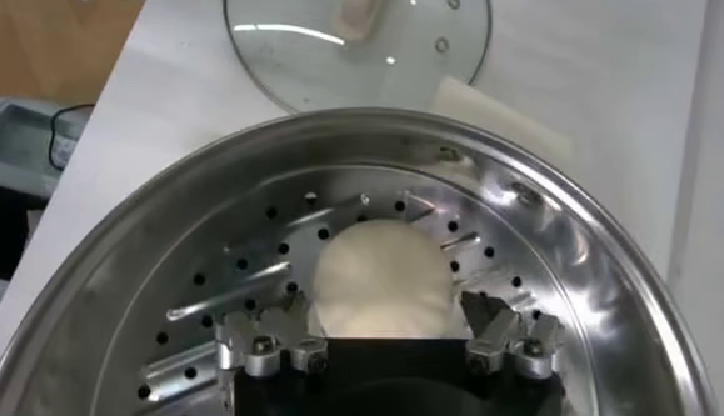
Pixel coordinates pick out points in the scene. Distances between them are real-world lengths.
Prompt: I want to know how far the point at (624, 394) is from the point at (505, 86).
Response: 320 mm.

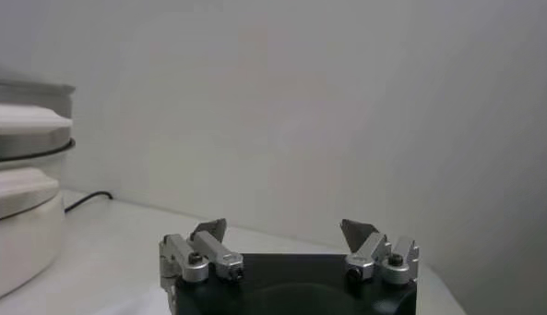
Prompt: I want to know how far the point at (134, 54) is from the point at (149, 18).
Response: 74 mm.

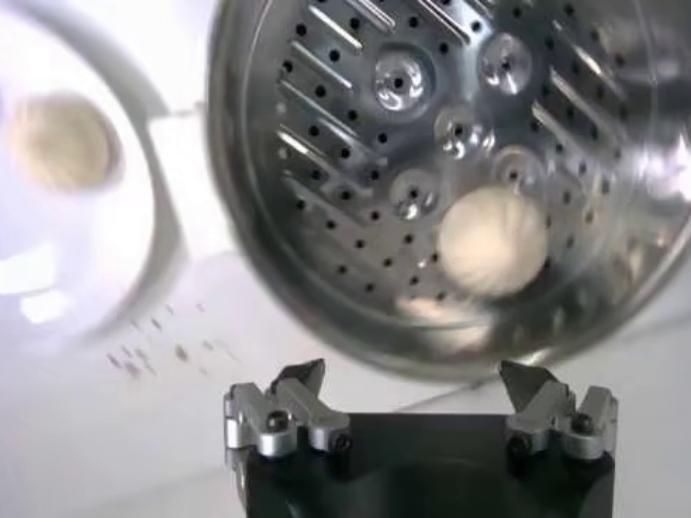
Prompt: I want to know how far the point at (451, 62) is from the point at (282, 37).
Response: 106 mm.

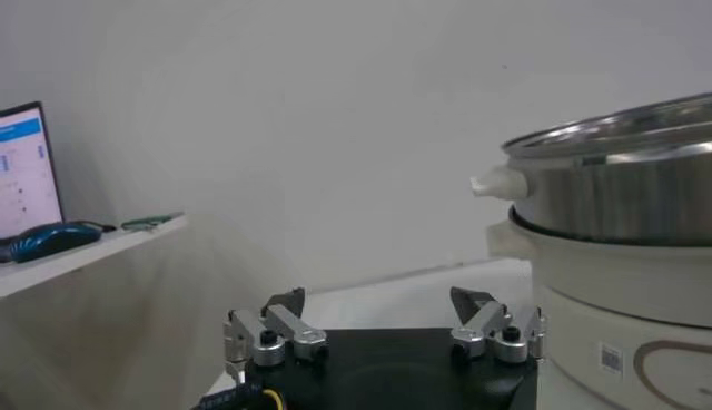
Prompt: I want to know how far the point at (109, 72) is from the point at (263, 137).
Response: 338 mm.

